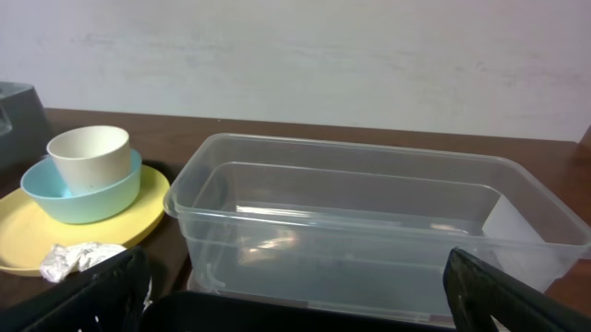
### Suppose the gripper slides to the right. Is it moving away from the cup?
yes

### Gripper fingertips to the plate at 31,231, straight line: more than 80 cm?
no

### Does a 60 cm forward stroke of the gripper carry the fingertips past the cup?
yes

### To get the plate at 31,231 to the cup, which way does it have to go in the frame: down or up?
up

